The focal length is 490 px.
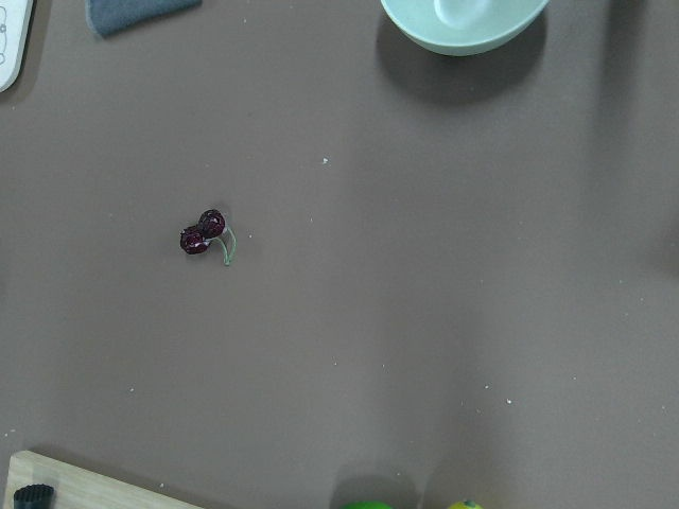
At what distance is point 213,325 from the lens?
1.464 ft

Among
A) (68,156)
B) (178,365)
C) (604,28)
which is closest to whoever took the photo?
(604,28)

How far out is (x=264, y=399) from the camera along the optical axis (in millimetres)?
429

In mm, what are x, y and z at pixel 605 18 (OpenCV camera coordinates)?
(202, -179, 373)

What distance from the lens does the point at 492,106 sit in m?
0.391

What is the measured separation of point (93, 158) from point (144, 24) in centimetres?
14.1

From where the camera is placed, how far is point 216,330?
445mm

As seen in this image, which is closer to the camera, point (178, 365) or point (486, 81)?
point (486, 81)

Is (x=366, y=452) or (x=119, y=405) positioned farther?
(x=119, y=405)

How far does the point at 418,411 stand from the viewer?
0.394 m

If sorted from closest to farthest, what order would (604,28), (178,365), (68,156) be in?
(604,28), (178,365), (68,156)

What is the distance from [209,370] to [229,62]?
0.285 m

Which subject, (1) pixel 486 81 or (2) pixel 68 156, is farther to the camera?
(2) pixel 68 156

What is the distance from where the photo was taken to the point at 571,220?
372mm

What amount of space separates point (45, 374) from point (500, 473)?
439 millimetres

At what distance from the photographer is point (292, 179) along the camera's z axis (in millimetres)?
433

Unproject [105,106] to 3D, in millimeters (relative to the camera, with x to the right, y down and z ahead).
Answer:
(-235, -147, 490)

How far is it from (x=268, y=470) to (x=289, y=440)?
3.3 centimetres

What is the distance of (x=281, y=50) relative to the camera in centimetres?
44.2

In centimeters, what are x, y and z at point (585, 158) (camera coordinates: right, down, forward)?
(18.5, -7.2, 37.1)

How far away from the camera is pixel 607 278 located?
36.3 cm

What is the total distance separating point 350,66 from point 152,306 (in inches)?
11.25

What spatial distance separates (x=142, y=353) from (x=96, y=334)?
0.056m
